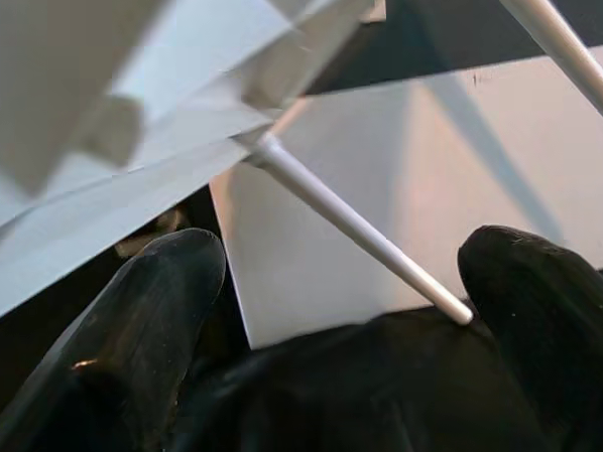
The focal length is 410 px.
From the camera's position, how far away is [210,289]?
0.092 metres

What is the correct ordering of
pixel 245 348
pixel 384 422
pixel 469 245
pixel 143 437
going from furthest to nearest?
pixel 245 348
pixel 384 422
pixel 469 245
pixel 143 437

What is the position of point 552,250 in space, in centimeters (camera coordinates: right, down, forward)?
(4.6, 0.4, 7.4)

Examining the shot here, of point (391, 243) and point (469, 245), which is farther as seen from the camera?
point (391, 243)

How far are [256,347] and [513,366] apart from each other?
1.871 feet

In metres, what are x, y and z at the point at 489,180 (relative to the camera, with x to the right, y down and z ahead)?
(0.267, -0.064, 0.574)

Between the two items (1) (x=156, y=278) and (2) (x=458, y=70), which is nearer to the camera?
(1) (x=156, y=278)

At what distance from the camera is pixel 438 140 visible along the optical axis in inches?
22.00

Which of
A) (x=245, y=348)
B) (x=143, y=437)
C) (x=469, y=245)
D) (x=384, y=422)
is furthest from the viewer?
(x=245, y=348)

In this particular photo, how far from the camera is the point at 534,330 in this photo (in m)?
0.071

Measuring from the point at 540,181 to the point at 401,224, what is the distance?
211 mm

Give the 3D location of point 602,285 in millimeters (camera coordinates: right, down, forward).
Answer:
(48, 10, 65)

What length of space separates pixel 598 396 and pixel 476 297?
0.115 ft

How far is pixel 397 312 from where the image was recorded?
24.28 inches

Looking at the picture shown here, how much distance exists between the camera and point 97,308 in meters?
0.066

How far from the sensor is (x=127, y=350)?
6.1 cm

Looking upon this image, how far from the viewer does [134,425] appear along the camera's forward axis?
0.064 m

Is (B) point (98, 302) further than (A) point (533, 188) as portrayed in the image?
No

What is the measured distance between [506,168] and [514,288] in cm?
56.4

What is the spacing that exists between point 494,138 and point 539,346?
0.560 m

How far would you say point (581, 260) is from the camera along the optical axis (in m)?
0.071

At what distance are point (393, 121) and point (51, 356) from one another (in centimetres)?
54.4

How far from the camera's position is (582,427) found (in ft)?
0.204
